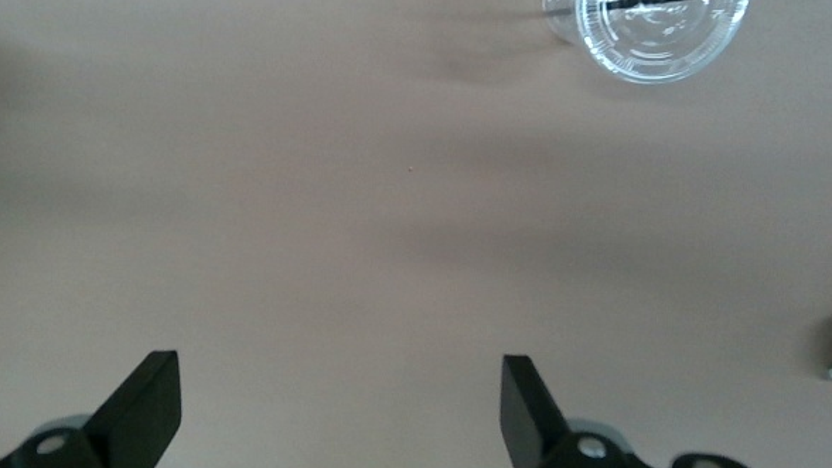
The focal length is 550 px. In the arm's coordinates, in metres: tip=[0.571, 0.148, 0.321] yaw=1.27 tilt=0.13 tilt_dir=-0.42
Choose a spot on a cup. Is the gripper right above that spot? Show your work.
Cup: pixel (654, 3)
Going straight down, the gripper lands at: (372, 148)
Gap right in the image ≈ 0.168 m
Gap up in the image ≈ 0.114 m
Image right, in the arm's axes = (cos(yaw), sin(yaw)) = (cos(1.27), sin(1.27)) = (0.296, 0.955)
Image up, in the arm's axes = (-sin(yaw), cos(yaw)) = (-0.955, 0.296)
Move = gap right × image right + gap up × image up = 0.168 × (0.296, 0.955) + 0.114 × (-0.955, 0.296) = (-0.059, 0.194) m
Target = tip + move = (0.571, 0.148) + (-0.059, 0.194) = (0.512, 0.342) m
Length of the move = √((-0.059)² + 0.194²) = 0.203 m
Lined up (within 0.02 m)? 0.203 ≥ 0.02, so no
